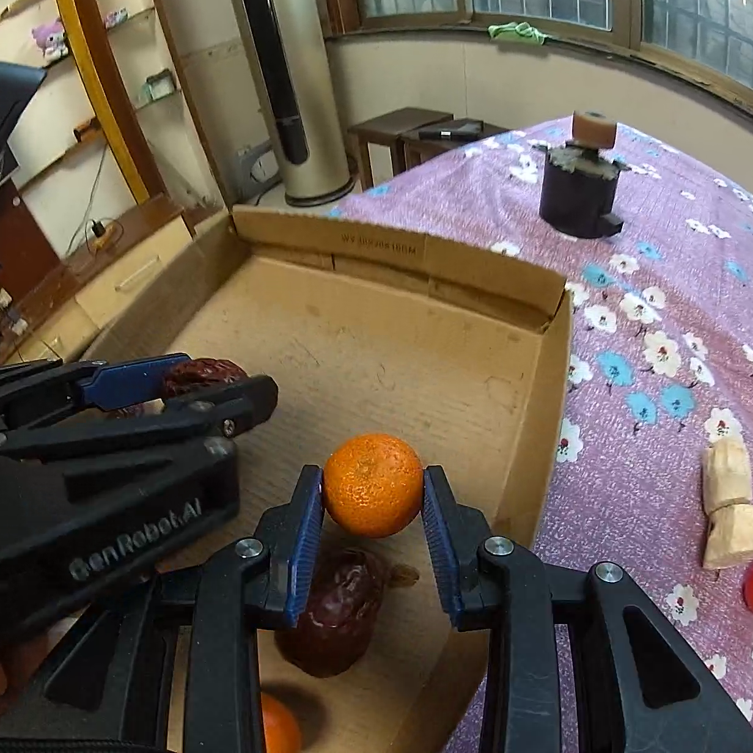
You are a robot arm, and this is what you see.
**Which side of the frame, left or right, is free of the purple flowered cloth near x=683, y=301?**
Left.

**If the image is rotated 180 degrees, which side of the cork does the orange mandarin near x=371, y=486 end up on: right or left?**
Right.

**If the cork were moved to the other side of the date, which way would it travel in the picture, right or left?**
Left.

**For an arm entering from the left edge of the camera's view, which of the orange mandarin near x=371, y=486 or the date is first in line?**
The date.

**Flicking between left and right images of a stereo camera here, which would appear to jump more: the orange mandarin near x=371, y=486 or the cork?**
The orange mandarin.

**Between the purple flowered cloth near x=683, y=301 and the image centre, which has the larger pixel x-coordinate, the centre or the object?**
The object.

